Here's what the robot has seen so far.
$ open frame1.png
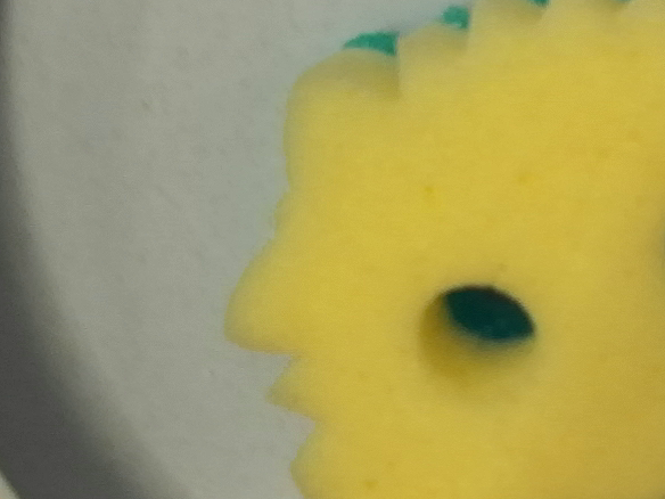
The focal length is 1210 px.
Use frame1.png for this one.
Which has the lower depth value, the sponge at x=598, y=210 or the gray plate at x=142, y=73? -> the sponge
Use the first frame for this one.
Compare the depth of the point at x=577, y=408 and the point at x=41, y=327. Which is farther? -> the point at x=41, y=327
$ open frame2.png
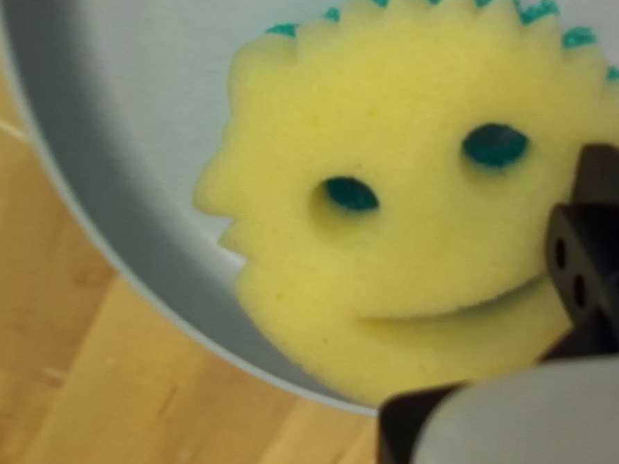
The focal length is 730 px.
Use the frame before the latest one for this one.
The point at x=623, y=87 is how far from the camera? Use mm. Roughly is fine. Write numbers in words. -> one hundred forty-five millimetres
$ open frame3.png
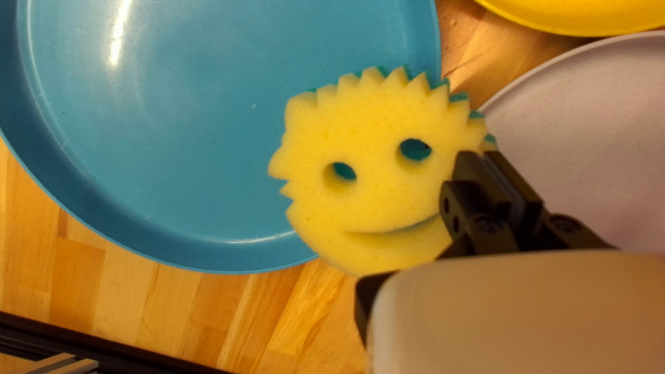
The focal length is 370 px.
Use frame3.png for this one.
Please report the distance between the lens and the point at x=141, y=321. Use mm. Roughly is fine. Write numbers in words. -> three hundred four millimetres
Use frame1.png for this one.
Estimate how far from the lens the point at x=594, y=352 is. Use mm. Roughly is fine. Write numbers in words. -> one hundred fifty-six millimetres
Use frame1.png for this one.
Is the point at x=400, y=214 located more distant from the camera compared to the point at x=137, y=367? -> nope
